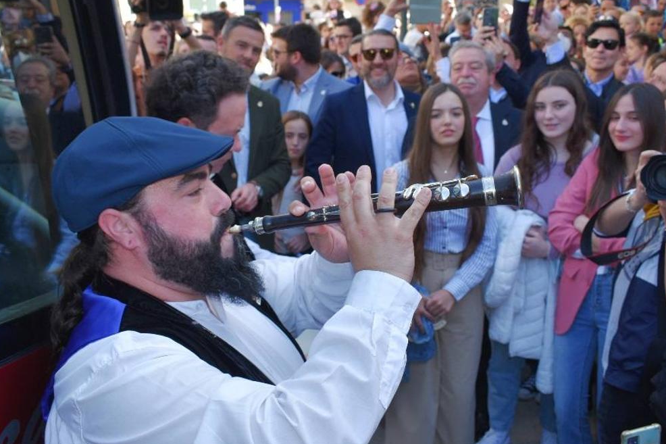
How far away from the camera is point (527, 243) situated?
3.37 metres

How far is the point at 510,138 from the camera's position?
4.29m

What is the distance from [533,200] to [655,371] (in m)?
1.26

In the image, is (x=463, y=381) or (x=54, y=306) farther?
(x=463, y=381)

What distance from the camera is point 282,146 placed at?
169 inches

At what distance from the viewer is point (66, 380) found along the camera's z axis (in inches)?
59.2

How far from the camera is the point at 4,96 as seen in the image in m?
2.14

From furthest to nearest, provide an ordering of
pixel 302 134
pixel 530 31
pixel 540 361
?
pixel 530 31 → pixel 302 134 → pixel 540 361

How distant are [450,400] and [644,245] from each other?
1.32m

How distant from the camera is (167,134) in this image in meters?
1.67

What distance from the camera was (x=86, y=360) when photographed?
1497 millimetres

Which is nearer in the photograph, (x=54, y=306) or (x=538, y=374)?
(x=54, y=306)

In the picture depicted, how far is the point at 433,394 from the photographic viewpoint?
3.47 m

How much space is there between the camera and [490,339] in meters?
3.78

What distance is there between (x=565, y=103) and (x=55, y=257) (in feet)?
8.84

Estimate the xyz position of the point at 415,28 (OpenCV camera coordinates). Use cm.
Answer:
(110, -257, 874)

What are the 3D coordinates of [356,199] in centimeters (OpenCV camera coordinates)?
(6, -6, 161)

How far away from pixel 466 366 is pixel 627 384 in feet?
3.21

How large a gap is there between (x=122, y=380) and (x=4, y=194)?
962 millimetres

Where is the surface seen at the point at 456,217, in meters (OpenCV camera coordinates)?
(0.63, -0.02, 3.37)

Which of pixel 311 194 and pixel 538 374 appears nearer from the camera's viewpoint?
pixel 311 194

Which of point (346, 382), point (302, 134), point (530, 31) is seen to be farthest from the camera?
point (530, 31)

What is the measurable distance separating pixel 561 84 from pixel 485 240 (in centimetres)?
99
